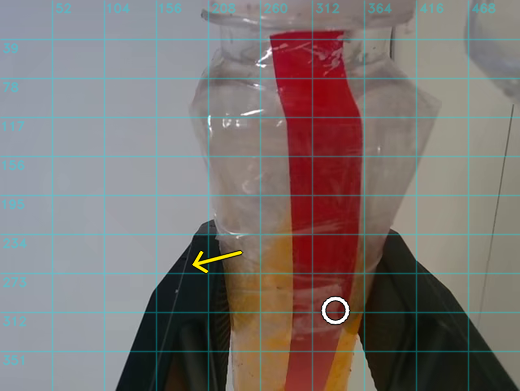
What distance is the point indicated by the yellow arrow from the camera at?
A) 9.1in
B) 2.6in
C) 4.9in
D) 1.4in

B) 2.6in

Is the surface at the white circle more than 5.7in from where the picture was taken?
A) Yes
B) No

B) No

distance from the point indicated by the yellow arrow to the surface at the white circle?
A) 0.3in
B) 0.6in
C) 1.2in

C) 1.2in

